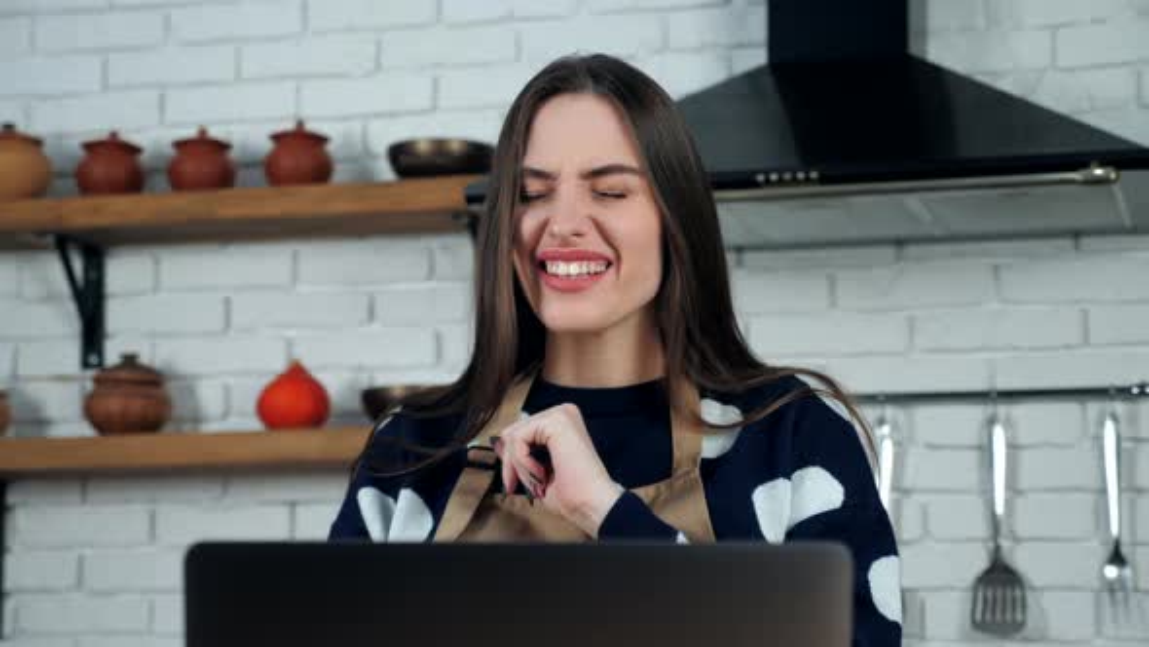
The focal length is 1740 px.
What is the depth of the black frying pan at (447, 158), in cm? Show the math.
Edge pixels: (387, 158), (493, 152)
True span ≈ 18.7 cm
Span in pixels = √((493 − 387)² + (158 − 152)²) = 106 px
Distance from the camera = focal length × true span / span in pixels = 1740 × 18.7 / 106 = 307.0 cm
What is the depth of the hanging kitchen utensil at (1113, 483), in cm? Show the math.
Edge pixels: (1115, 413), (1114, 592)
True span ≈ 30.2 cm
Span in pixels = √((1115 − 1114)² + (592 − 413)²) = 179 px
Distance from the camera = focal length × true span / span in pixels = 1740 × 30.2 / 179 = 293.6 cm
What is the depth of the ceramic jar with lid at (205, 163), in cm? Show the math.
Edge pixels: (166, 170), (235, 170)
True span ≈ 12.5 cm
Span in pixels = 235 − 166 = 69 px
Distance from the camera = focal length × true span / span in pixels = 1740 × 12.5 / 69 = 315.2 cm
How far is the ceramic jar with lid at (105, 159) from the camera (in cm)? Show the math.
Edge pixels: (74, 171), (143, 171)
True span ≈ 12.8 cm
Span in pixels = 143 − 74 = 69 px
Distance from the camera = focal length × true span / span in pixels = 1740 × 12.8 / 69 = 322.8 cm
